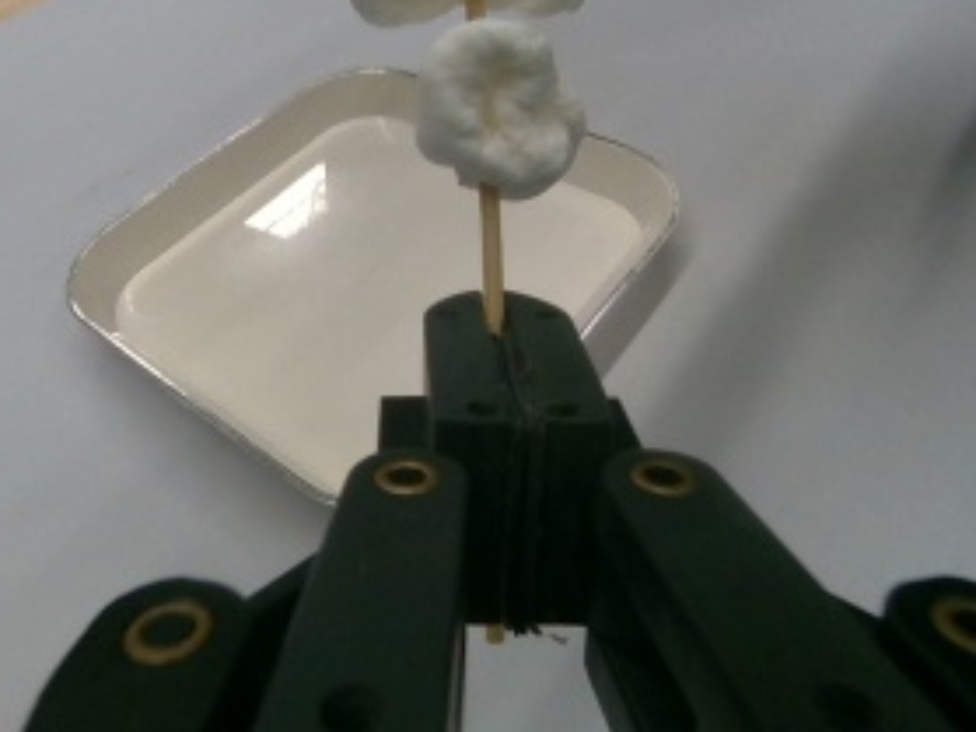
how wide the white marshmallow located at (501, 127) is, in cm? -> The true width of the white marshmallow located at (501, 127) is 2.1 cm.
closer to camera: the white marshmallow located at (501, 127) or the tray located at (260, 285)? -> Comparing the white marshmallow located at (501, 127) with the tray located at (260, 285), the nearer to the camera is the white marshmallow.
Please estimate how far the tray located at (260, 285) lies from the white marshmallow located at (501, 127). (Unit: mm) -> The distance of the tray located at (260, 285) from the white marshmallow located at (501, 127) is about 163 mm.
